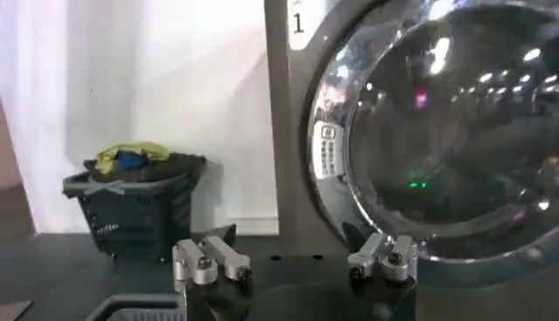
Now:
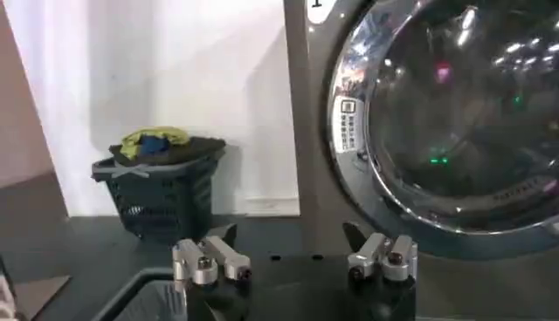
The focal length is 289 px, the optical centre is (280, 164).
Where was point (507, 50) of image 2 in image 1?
[480, 79]
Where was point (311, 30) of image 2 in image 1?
[292, 54]
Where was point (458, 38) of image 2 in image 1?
[436, 67]
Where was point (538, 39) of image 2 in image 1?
[508, 71]
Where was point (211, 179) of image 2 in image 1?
[191, 197]
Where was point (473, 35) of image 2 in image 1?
[449, 64]
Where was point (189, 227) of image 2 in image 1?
[166, 246]
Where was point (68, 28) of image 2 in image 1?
[45, 38]
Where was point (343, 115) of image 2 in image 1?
[323, 141]
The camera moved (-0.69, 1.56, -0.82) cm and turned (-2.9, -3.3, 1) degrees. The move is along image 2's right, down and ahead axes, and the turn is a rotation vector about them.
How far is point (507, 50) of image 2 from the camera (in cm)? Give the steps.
In image 1: (480, 79)
Lens distortion: small
With the camera's turn undone = (480, 79) rotated by (2.9, 3.3, -1) degrees = (508, 55)
Disparity in y = 55 - 50 = 5 px, too small to triangulate
Depth by eye ≈ 50.1 cm
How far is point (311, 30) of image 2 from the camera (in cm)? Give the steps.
In image 1: (292, 54)
Lens distortion: small
With the camera's turn undone = (292, 54) rotated by (2.9, 3.3, -1) degrees = (307, 36)
Disparity in y = 36 - 30 = 6 px, too small to triangulate
Depth by eye ≈ 50.5 cm
